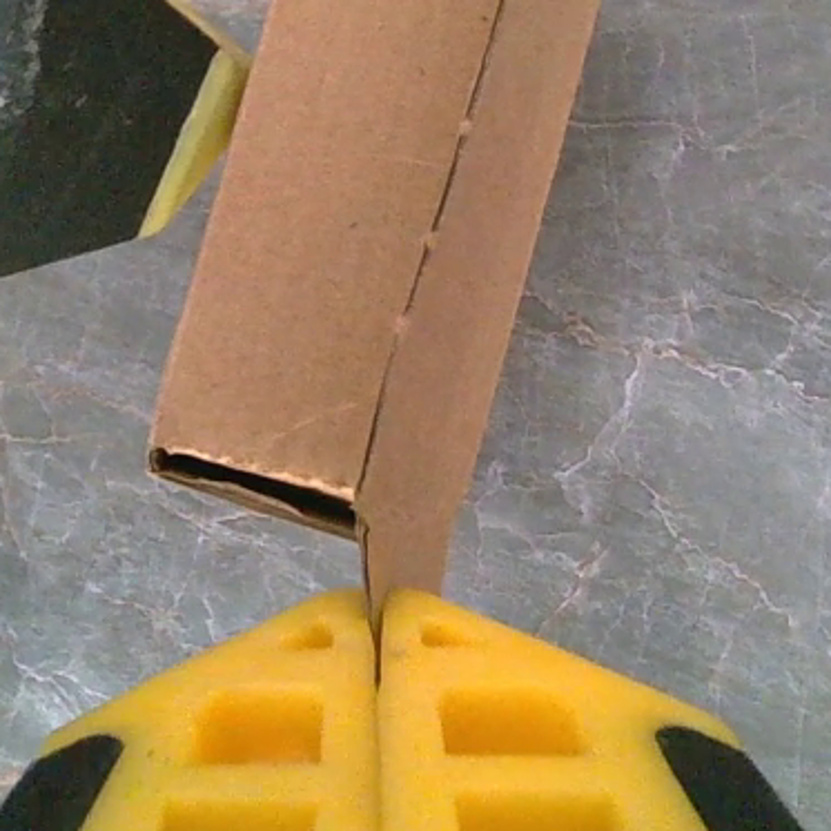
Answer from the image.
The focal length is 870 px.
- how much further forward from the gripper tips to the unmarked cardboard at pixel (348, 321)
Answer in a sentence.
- In the gripper's forward direction, the gap from the tips to the unmarked cardboard at pixel (348, 321) measures 1.8 centimetres.
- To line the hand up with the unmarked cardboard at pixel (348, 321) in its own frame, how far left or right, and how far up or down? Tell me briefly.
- Go 0.4 centimetres to the left and 2.8 centimetres up.
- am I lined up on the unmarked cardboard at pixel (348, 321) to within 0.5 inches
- No.
